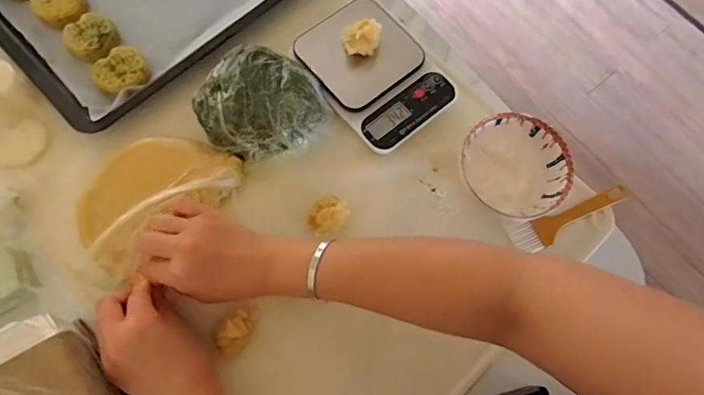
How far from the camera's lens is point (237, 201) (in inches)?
20.23

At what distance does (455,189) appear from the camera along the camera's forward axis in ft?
1.737

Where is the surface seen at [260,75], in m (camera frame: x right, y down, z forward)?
(-0.095, -0.126, 0.484)

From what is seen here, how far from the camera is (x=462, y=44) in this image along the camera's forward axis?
1.445 m

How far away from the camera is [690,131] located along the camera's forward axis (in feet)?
4.701

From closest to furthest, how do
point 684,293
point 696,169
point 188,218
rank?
point 188,218 → point 684,293 → point 696,169

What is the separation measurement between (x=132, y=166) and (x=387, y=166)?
0.278m

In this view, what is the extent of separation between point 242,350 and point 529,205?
331 millimetres

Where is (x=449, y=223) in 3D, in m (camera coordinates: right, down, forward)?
(0.108, 0.029, 0.520)

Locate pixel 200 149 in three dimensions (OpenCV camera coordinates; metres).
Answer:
(-0.168, -0.053, 0.521)

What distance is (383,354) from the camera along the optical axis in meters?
0.474

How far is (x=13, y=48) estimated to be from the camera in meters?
0.543

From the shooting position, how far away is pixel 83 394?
37.6cm

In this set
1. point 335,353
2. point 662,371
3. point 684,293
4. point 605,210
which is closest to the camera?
point 662,371

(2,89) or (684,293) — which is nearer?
(2,89)

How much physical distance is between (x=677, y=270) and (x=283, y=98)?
1258 mm

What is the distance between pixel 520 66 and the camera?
1.437 metres

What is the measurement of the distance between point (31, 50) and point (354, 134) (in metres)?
0.388

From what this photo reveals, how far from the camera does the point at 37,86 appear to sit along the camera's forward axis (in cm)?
53.0

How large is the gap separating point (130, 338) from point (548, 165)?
445 millimetres

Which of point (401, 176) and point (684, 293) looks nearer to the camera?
point (401, 176)

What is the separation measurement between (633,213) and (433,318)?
115.3 centimetres

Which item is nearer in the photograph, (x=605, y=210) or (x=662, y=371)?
(x=662, y=371)
